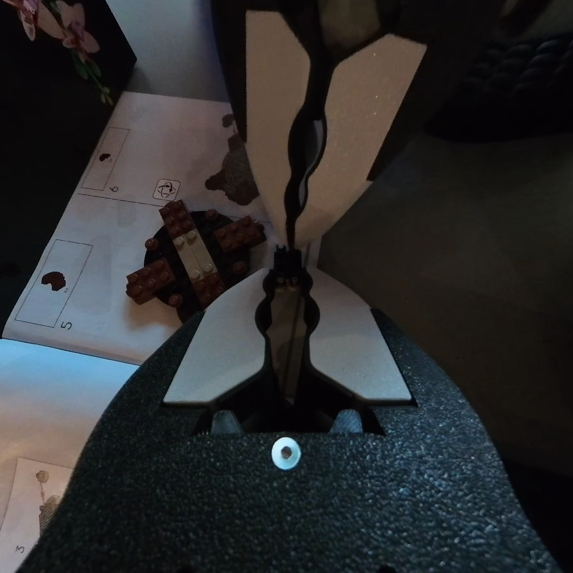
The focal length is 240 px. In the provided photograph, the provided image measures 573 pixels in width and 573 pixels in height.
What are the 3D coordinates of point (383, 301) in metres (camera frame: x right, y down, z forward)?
(0.057, 0.009, 0.141)

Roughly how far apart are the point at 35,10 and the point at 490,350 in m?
0.308

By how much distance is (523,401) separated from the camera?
12.4 centimetres

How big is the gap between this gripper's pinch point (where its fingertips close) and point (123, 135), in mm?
164

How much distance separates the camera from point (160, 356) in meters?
0.076

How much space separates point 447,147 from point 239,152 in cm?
14.6

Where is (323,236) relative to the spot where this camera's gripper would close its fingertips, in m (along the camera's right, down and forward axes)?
(0.023, -0.023, 0.009)

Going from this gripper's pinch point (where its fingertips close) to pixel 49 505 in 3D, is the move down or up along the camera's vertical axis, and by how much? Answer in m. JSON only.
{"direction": "down", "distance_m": 0.116}

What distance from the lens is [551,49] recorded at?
0.530ft

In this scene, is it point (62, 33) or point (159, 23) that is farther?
point (159, 23)

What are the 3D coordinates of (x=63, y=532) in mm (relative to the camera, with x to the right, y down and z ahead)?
(-40, 44, 43)

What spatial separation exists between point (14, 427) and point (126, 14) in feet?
1.082

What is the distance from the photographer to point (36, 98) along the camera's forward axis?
137mm

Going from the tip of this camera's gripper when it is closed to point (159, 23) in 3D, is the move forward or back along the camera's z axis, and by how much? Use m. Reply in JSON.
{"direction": "forward", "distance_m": 0.067}

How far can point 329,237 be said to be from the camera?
0.503 feet

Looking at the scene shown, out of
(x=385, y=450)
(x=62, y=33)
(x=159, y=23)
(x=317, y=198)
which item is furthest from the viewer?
(x=159, y=23)

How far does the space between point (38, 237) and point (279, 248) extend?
6.01 inches

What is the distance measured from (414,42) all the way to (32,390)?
0.713 ft

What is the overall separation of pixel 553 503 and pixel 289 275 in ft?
0.518

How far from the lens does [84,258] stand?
0.154 metres

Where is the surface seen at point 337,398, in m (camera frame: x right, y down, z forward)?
(0.014, 0.031, 0.067)

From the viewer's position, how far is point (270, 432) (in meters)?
0.123

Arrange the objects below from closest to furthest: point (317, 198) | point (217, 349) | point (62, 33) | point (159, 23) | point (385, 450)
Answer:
point (385, 450)
point (217, 349)
point (317, 198)
point (62, 33)
point (159, 23)

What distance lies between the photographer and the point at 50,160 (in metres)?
0.151

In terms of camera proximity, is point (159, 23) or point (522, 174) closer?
point (522, 174)

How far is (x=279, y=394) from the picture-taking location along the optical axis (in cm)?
12.8

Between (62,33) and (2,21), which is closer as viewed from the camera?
(2,21)
